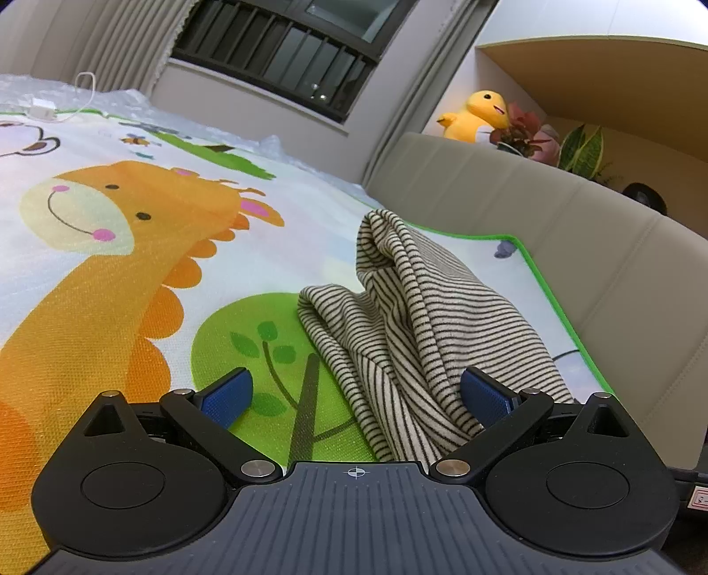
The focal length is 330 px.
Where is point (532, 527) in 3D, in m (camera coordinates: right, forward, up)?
(0.031, 0.040, -0.041)

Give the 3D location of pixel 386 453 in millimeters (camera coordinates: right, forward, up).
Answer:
(14, 136, -74)

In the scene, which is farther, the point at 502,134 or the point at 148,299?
the point at 502,134

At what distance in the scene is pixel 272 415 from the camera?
0.140 m

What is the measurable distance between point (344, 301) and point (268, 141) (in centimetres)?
105.7

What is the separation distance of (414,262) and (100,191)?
27.1 centimetres

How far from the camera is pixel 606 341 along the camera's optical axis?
0.381m

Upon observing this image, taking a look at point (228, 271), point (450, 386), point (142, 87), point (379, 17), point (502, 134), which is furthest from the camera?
point (379, 17)

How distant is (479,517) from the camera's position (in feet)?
0.149

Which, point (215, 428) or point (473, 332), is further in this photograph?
point (473, 332)

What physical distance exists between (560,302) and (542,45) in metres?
1.012

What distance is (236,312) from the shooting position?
191mm

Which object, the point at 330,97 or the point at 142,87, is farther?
the point at 330,97

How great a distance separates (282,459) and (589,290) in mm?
520

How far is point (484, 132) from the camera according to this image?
3.496 ft

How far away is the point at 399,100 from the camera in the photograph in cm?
192.0

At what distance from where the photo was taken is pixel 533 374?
0.141m

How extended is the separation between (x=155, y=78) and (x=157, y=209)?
77.82 inches

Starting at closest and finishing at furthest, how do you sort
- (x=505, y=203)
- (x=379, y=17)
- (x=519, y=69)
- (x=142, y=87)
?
(x=505, y=203), (x=519, y=69), (x=142, y=87), (x=379, y=17)

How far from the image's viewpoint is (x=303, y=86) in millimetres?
1891

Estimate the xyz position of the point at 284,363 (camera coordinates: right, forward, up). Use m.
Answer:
(-0.039, 0.178, -0.041)

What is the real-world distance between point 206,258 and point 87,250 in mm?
91

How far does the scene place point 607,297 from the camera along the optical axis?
1.324 feet
